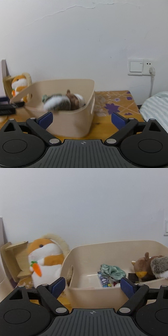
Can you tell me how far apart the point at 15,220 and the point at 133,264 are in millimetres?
508

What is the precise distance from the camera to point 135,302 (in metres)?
0.07

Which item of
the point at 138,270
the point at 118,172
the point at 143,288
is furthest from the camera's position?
the point at 118,172

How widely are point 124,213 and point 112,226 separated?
8.1 centimetres

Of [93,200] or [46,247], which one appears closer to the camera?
[46,247]

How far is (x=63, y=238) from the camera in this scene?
1.468 feet

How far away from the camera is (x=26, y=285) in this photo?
1.248 ft

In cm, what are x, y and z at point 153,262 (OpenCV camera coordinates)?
(15.0, 2.4, 19.7)

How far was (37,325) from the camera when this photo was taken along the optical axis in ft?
0.15

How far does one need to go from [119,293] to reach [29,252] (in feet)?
0.90

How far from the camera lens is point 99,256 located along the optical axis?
0.36m

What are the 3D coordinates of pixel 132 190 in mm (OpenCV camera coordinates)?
(199, -261, 369)

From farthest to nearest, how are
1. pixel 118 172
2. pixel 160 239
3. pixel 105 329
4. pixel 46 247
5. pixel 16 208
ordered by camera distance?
pixel 160 239, pixel 16 208, pixel 118 172, pixel 46 247, pixel 105 329

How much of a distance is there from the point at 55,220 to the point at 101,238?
0.678 feet

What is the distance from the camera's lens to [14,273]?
0.42m

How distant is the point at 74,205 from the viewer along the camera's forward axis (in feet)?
1.30

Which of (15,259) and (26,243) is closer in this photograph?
(26,243)

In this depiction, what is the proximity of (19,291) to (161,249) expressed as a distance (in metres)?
0.37

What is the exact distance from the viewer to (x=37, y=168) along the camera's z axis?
31.8 cm

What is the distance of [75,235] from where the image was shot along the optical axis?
17.51 inches

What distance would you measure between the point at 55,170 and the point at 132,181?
32.0 centimetres

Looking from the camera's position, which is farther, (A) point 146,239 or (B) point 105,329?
(A) point 146,239

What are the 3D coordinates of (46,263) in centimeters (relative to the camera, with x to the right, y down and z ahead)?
(-10.7, 3.1, 29.2)
